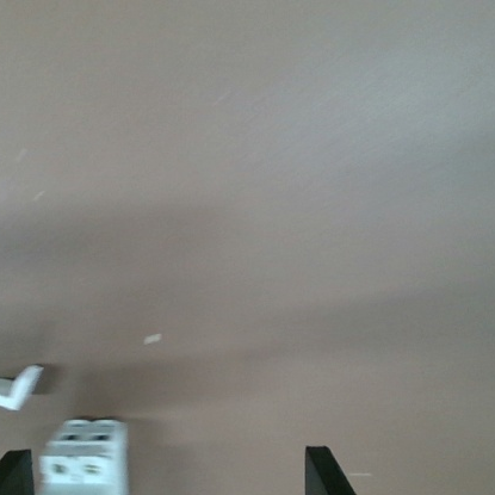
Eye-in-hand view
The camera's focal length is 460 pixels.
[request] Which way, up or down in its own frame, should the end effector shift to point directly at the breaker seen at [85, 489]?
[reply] down
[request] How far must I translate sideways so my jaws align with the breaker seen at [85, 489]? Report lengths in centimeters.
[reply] left by 4.9 cm
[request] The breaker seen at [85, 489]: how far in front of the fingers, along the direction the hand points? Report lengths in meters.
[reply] around 0.073 m
